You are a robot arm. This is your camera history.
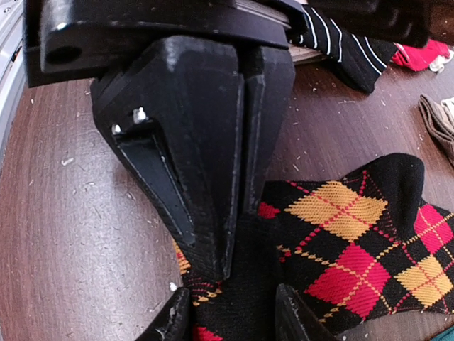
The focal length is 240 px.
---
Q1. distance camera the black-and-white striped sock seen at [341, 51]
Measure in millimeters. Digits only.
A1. 152

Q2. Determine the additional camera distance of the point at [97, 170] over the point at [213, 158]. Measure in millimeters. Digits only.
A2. 52

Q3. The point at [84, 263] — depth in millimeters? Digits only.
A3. 93

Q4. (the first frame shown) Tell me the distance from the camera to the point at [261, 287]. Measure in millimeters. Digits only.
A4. 84

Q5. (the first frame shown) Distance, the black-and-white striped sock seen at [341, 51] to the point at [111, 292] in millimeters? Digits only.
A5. 207

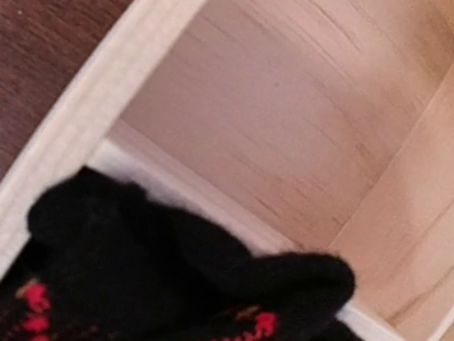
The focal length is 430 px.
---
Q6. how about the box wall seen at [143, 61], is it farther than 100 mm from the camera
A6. No

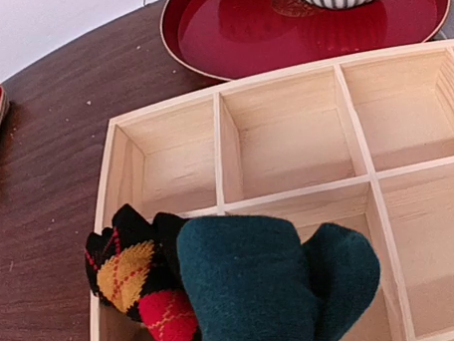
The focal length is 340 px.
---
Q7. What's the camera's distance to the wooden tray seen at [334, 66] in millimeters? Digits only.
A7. 206

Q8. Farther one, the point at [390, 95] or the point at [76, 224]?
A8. point at [76, 224]

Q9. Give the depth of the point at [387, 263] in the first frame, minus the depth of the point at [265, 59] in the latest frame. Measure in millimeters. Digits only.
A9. -192

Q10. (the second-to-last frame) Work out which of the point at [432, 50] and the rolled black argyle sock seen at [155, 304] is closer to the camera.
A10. rolled black argyle sock seen at [155, 304]

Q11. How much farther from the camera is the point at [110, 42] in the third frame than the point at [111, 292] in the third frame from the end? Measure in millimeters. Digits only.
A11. 317

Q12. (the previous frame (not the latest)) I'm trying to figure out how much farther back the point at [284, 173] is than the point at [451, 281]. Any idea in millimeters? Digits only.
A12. 26

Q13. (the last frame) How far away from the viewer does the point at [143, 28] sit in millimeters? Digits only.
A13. 394

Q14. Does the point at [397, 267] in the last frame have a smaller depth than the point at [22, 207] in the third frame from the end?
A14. No

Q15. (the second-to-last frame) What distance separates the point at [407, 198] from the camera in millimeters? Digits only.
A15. 112

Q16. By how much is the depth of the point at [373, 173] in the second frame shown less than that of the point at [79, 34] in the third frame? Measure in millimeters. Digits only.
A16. 338

